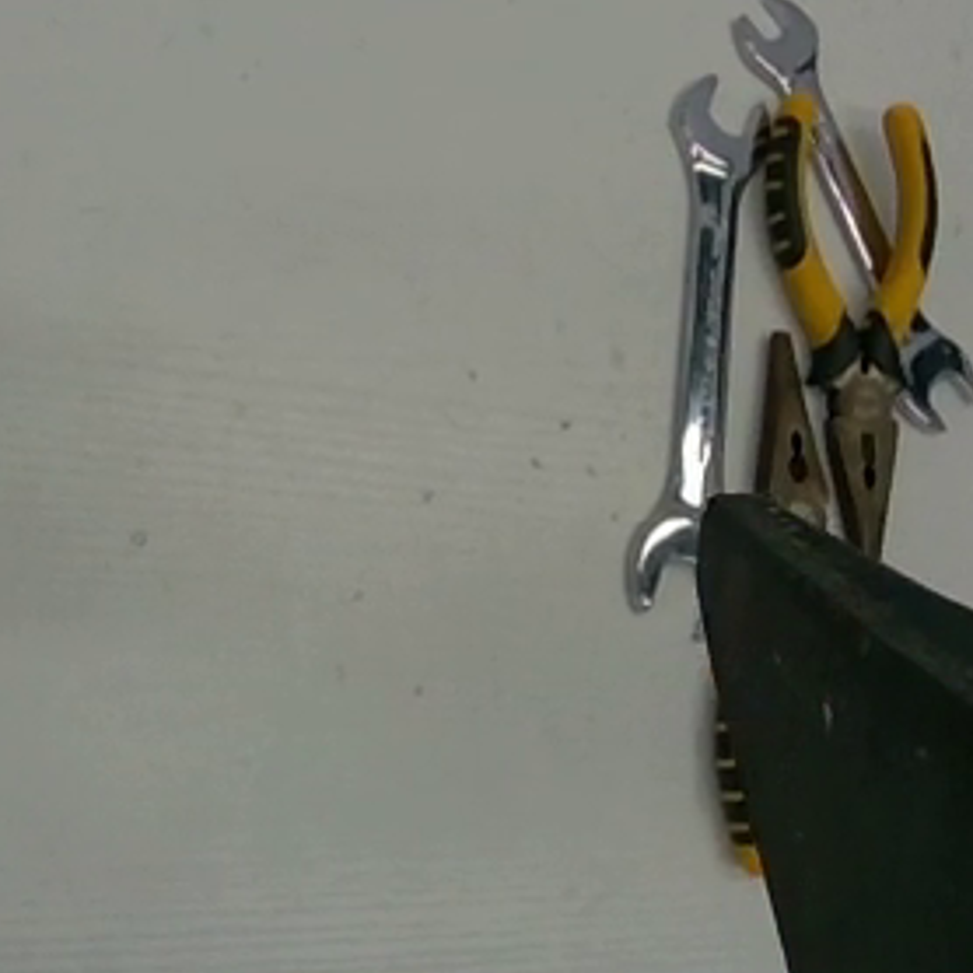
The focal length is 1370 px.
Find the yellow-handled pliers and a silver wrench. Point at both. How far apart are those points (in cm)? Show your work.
Yellow-handled pliers: at (855, 351), depth: about 43.7 cm
Silver wrench: at (715, 152), depth: about 44.9 cm
Offset across the image: about 7.8 cm
Depth offset = 44.9 - 43.7 = 1.2 cm
Total distance = sqrt(offset across the image^2 + depth offset^2) = sqrt(7.8^2 + 1.2^2) = 7.9 cm
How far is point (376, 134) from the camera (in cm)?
42.2
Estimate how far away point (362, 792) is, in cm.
38.2
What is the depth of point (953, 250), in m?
0.47
